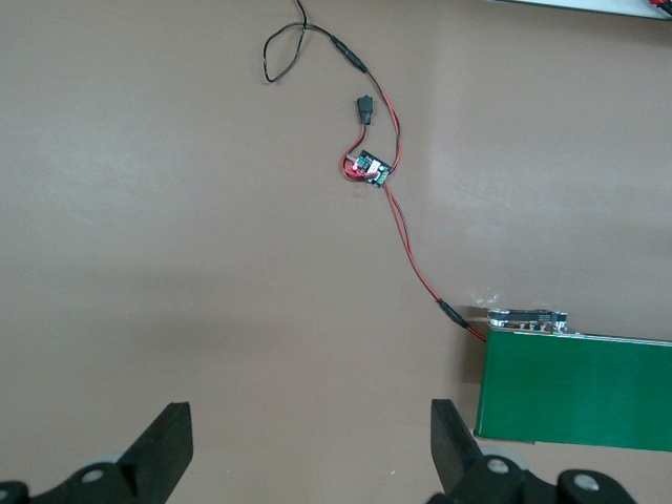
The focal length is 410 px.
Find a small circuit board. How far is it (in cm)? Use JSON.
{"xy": [368, 165], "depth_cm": 57.6}
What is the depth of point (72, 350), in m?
0.599
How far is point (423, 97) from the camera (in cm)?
57.9
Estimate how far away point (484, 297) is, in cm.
60.6
